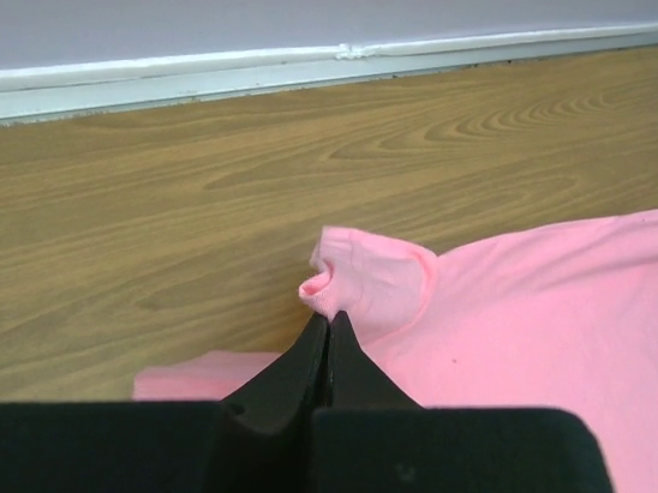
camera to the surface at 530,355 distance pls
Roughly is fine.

34 centimetres

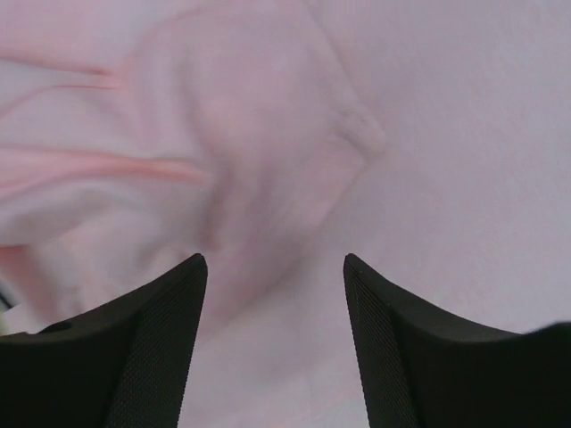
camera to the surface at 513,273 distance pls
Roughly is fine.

20 centimetres

